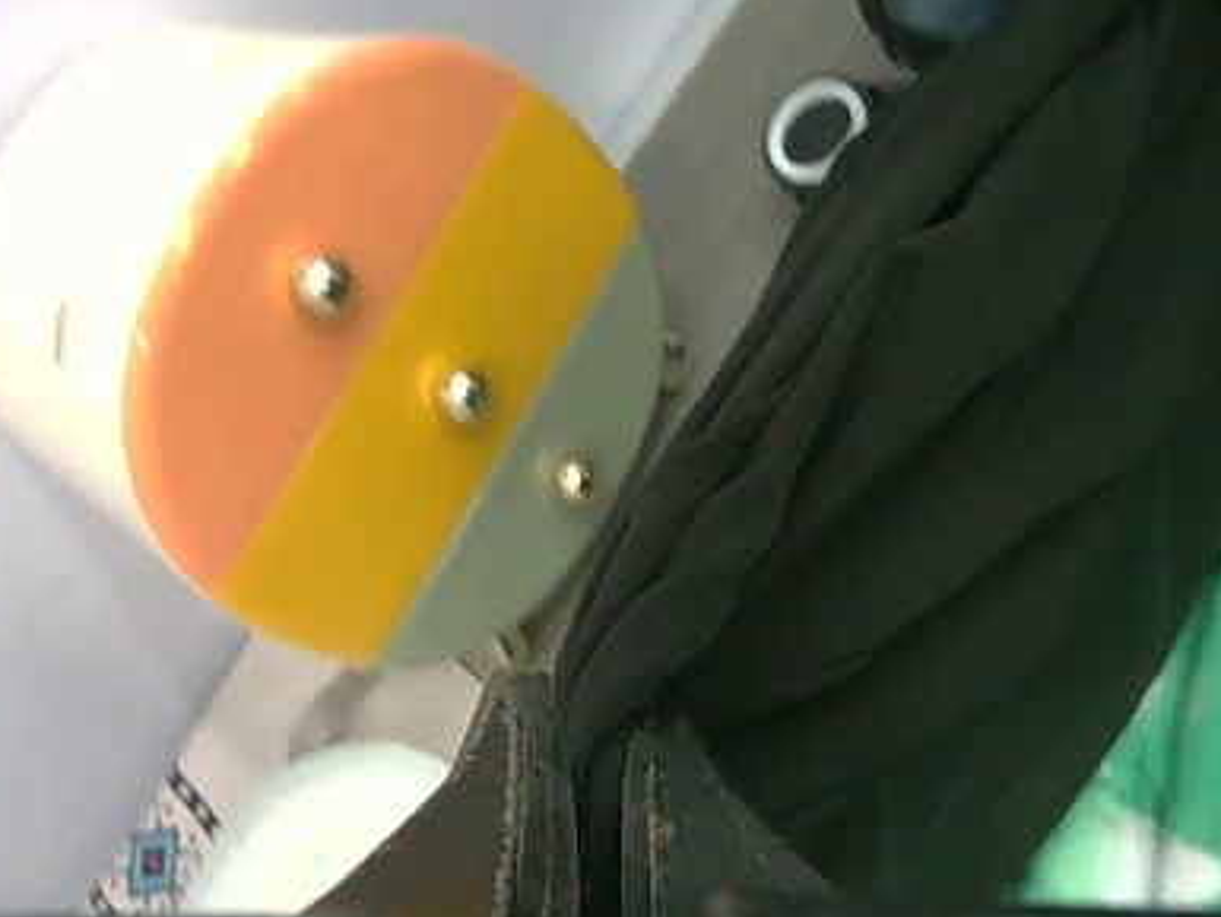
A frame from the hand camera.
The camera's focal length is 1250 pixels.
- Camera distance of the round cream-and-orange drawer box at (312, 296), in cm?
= 42.5
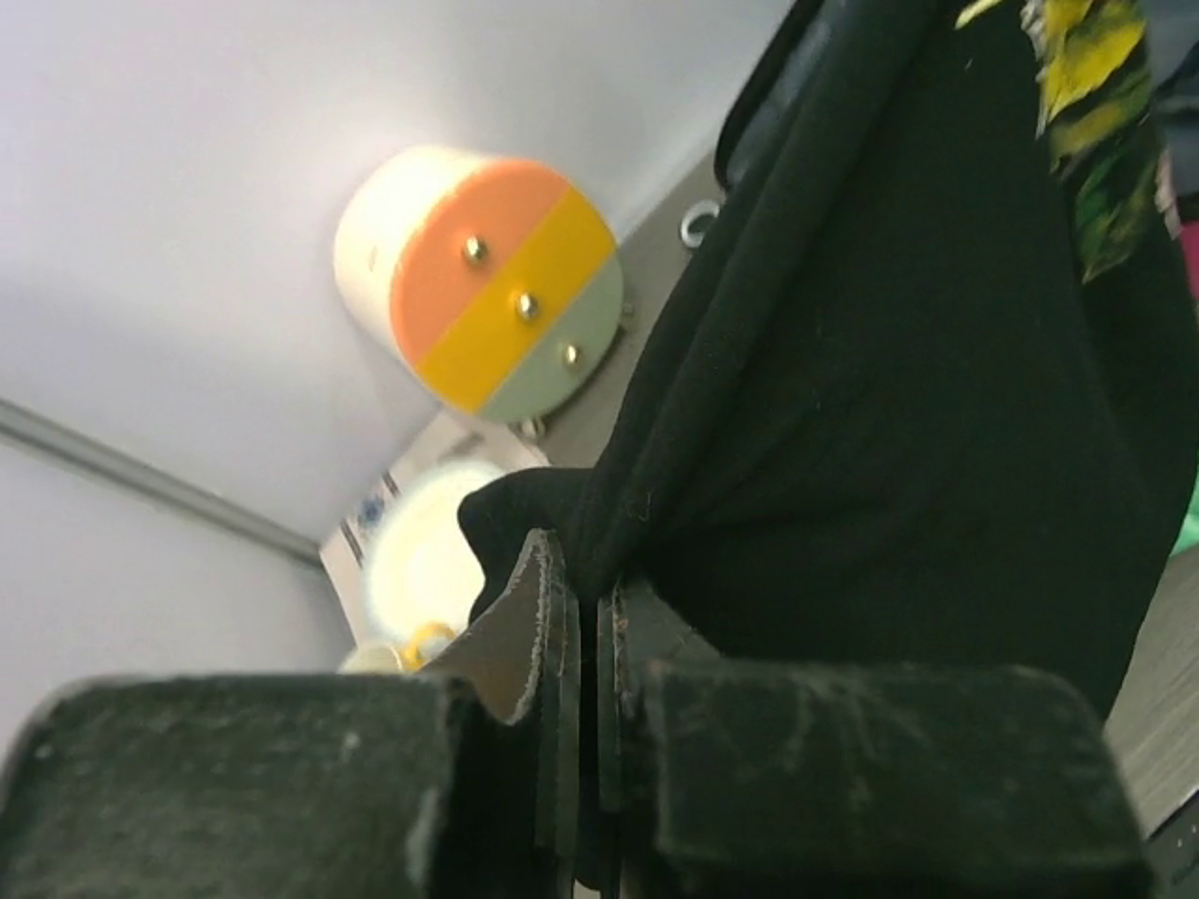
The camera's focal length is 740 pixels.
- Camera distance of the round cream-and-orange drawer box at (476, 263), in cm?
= 64.3
